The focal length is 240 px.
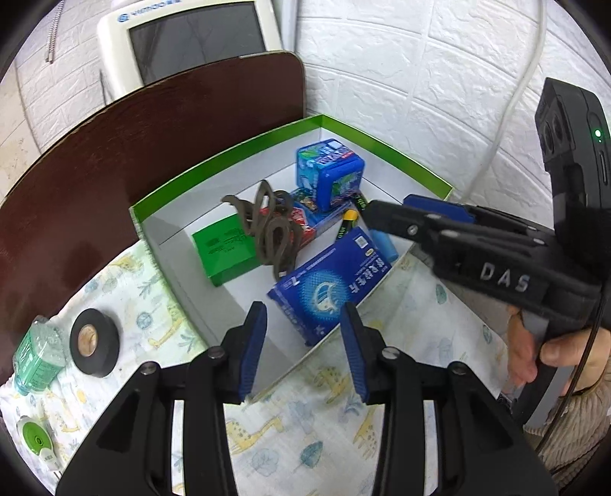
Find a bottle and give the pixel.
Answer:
(34, 359)

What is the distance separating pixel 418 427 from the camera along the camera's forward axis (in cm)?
4.3

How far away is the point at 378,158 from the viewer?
0.910 feet

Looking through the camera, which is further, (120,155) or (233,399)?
(120,155)

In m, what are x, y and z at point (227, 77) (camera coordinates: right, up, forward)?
(-0.080, 0.174, 0.180)

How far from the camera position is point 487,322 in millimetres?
221

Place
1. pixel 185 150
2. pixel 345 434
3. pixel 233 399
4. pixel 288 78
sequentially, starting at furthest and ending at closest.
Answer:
pixel 288 78, pixel 185 150, pixel 345 434, pixel 233 399

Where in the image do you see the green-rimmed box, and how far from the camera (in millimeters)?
(386, 153), 262 millimeters

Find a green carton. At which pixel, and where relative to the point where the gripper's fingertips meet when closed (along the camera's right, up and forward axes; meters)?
(225, 254), offset (-0.076, 0.030, 0.082)

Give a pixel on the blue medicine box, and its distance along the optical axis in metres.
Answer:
(328, 286), 0.182 metres

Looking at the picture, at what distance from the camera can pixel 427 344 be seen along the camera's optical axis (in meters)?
0.19

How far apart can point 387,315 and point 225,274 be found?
0.515 ft

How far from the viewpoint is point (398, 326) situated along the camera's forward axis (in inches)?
7.88

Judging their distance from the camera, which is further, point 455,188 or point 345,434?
point 455,188

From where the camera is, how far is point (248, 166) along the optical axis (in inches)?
10.58

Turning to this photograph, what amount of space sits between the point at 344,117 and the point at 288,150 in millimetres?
89

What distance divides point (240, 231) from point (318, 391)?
166 mm

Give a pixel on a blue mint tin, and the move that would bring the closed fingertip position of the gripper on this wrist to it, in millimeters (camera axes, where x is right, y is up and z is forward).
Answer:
[330,174], offset (23, 105, 79)

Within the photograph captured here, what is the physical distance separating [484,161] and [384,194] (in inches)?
5.81

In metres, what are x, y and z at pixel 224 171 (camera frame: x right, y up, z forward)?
(-0.094, 0.090, 0.247)

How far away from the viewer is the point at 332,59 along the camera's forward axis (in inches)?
8.78

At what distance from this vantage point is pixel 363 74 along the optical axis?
0.698 ft

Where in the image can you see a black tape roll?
(94, 342)
